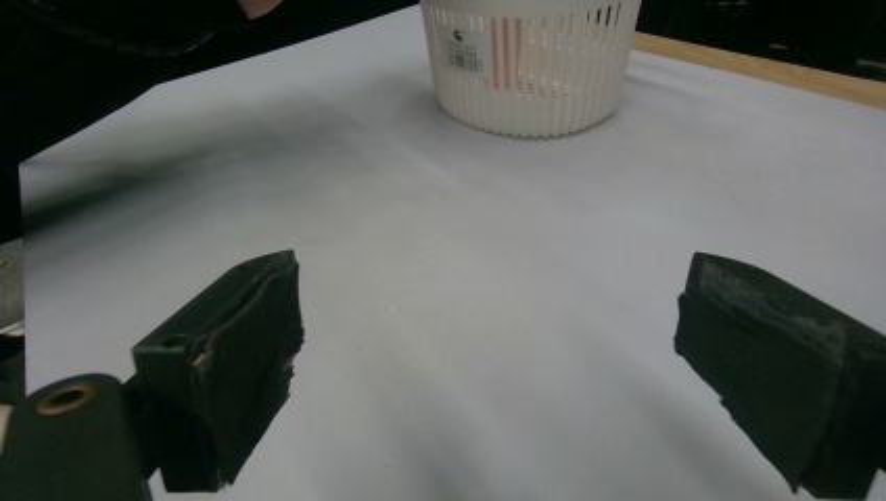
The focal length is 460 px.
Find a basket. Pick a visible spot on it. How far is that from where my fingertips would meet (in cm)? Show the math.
Where the fingertips would meet: pixel (478, 276), depth ~ 11.2 cm
Basket: pixel (533, 63), depth ~ 28.4 cm
Ahead = object depth - fingertip depth = 28.4 - 11.2 = 17.2 cm
Right of the fingertips ~ 4.9 cm
Down from the fingertips ~ -12.3 cm
Distance = sqrt(ahead**2 + right**2 + down**2) = sqrt(17.2**2 + 4.9**2 + (-12.3)**2) = 21.7 cm
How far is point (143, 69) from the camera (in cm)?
27.6
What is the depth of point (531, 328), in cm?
20.1
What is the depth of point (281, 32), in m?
0.58
